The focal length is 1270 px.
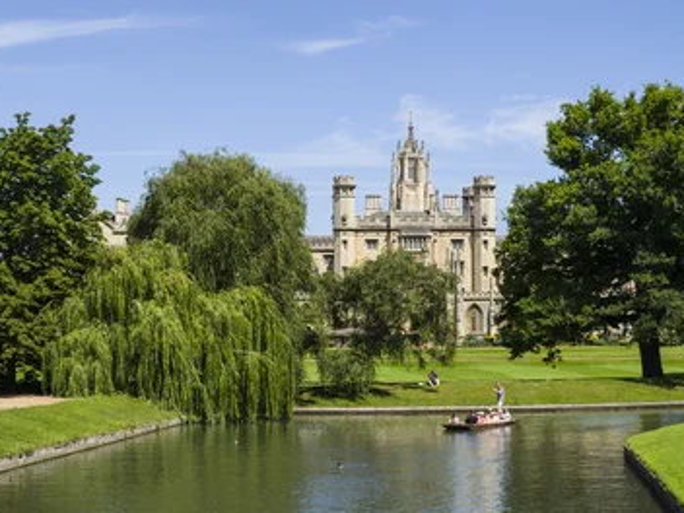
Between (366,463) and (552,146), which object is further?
(552,146)

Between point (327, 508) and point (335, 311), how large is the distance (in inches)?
1244

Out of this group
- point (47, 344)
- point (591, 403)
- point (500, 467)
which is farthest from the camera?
point (591, 403)

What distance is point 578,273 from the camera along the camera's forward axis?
6269cm

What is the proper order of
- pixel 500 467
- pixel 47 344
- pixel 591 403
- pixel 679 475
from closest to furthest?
pixel 679 475 < pixel 500 467 < pixel 47 344 < pixel 591 403

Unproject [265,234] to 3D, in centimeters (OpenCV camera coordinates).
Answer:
(-310, -91, 5191)

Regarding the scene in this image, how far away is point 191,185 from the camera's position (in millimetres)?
53123

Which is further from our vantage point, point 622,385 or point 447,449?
point 622,385

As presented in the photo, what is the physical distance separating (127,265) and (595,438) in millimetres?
17916

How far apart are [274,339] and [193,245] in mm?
5965

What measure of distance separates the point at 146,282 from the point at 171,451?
11.7 m

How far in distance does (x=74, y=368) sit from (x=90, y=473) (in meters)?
12.8

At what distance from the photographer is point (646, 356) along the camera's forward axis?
2411 inches

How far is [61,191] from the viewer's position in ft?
171

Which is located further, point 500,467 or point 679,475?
point 500,467

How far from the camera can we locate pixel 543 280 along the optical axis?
61.5 m

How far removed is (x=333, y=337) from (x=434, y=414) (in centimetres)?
677

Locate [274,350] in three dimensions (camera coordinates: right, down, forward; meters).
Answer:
(-2.44, 3.44, 46.74)

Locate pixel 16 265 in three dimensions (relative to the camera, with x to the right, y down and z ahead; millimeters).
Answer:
(-12567, 338, 50070)

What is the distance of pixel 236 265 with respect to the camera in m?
51.1

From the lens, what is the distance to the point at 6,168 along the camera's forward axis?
51.1 meters

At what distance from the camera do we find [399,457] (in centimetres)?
3465

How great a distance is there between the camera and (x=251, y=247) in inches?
2035
